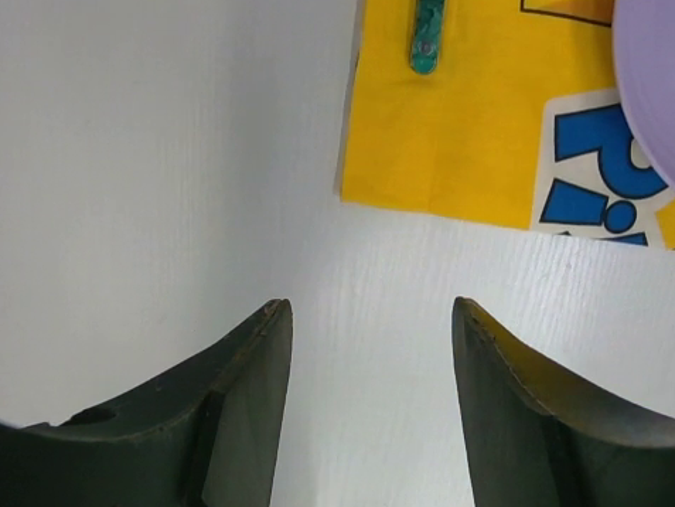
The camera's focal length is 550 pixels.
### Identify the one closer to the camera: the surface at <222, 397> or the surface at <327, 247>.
the surface at <222, 397>

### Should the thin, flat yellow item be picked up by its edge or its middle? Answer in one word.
Edge

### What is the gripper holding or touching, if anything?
Nothing that can be seen

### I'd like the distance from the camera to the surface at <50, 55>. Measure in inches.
around 10 inches

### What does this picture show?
Two dark gripper fingers are above a pale surface, with a flat yellow item with blue lettering, part of a green object and the edge of a round lilac object near the top.

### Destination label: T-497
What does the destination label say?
The destination label says T-497.

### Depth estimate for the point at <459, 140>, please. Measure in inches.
around 11 inches

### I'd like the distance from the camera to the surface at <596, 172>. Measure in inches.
around 11 inches

